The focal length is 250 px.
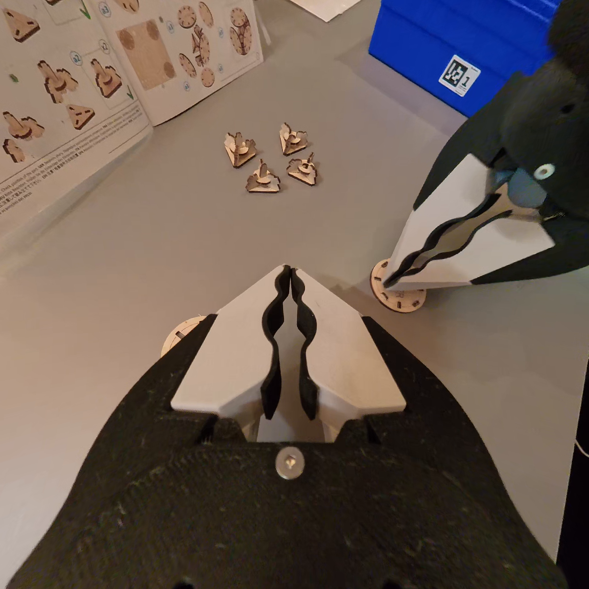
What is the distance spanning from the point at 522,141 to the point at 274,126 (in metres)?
0.235

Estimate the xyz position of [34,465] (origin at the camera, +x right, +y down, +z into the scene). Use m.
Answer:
(-0.143, 0.094, 0.136)

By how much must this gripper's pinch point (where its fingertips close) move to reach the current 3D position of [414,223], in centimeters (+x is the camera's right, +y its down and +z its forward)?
(8.0, -3.3, 1.2)

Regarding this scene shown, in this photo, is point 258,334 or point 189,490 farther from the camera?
point 258,334

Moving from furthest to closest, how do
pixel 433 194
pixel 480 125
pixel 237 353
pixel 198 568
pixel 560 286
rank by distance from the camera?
pixel 560 286 > pixel 433 194 > pixel 480 125 > pixel 237 353 > pixel 198 568

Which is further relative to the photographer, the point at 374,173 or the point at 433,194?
the point at 374,173

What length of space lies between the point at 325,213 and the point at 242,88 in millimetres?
191

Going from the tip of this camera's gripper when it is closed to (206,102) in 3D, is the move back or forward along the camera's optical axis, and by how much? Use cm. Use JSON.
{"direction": "forward", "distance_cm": 11.7}

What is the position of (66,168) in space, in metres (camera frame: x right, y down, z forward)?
(-0.171, -0.094, 0.185)

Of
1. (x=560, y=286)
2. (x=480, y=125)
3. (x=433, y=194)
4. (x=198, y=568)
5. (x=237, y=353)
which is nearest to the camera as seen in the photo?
(x=198, y=568)

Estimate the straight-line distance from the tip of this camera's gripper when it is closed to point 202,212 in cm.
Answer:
11.8

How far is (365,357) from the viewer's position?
0.259ft

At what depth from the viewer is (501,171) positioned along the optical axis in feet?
0.446

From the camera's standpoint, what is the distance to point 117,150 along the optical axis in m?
0.213

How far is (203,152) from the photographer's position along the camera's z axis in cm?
24.2

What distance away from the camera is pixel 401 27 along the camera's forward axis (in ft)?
1.060

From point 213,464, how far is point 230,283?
0.514ft

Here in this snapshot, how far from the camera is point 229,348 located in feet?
0.267

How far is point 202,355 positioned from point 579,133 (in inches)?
6.63

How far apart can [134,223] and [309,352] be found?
0.645 feet

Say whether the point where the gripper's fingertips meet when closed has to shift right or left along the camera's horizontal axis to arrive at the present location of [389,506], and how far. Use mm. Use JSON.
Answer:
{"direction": "right", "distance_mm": 17}

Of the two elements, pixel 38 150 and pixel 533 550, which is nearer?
pixel 533 550

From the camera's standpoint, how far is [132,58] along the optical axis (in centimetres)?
20.6

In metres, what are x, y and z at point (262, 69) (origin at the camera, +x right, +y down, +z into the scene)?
(-0.040, -0.280, 0.308)

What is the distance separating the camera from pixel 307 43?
349mm

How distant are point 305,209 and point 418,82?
303 mm

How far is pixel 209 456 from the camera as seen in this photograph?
0.167 ft
